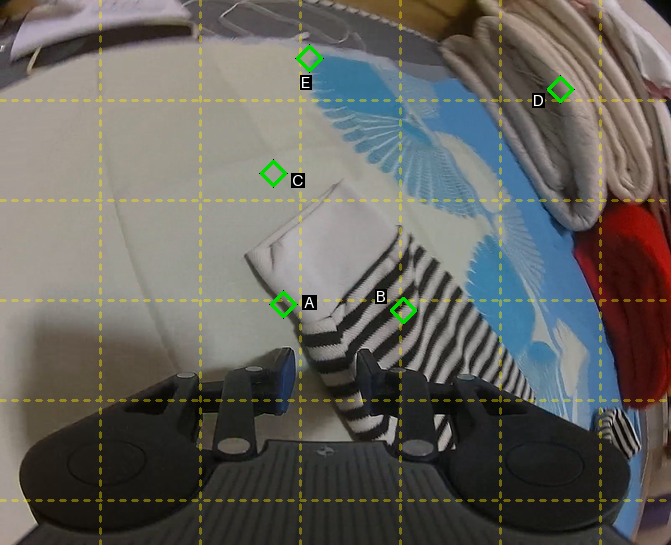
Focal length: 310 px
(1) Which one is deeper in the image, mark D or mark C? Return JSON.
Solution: {"answer": "mark D"}
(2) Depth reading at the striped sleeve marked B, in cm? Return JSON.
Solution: {"answer_cm": 20.8}
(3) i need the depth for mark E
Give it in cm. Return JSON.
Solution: {"answer_cm": 27.4}
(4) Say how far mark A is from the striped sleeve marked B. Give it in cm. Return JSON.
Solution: {"answer_cm": 8.4}
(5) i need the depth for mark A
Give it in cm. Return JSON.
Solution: {"answer_cm": 17.7}
